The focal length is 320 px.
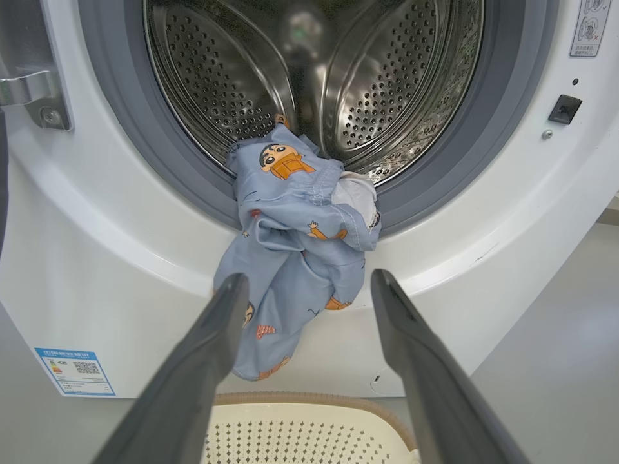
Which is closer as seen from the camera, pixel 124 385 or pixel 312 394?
pixel 312 394

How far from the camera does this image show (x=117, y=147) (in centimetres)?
24.8

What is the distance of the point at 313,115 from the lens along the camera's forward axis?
581 mm

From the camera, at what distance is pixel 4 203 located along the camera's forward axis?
0.661 ft

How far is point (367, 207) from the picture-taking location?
0.294 metres

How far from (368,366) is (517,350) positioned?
1.334 ft

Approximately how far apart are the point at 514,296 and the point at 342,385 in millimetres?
259

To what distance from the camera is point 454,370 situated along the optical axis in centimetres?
6.5

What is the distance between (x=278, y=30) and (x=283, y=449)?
606mm

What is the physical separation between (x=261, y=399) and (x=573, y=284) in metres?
0.943

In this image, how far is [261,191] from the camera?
0.257m

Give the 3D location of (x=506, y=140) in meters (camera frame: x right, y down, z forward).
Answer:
(0.177, -0.082, 0.270)

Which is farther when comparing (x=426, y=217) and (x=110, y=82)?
(x=426, y=217)

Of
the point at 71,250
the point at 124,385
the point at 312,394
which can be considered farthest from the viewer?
the point at 124,385

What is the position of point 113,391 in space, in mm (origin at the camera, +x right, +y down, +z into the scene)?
(-269, 219, 430)

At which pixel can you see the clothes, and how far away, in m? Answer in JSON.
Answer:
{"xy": [293, 238], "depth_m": 0.262}

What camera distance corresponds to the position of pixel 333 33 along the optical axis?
1.605 ft

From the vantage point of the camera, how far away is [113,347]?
367 millimetres

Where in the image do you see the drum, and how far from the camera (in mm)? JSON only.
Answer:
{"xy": [320, 71], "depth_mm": 529}
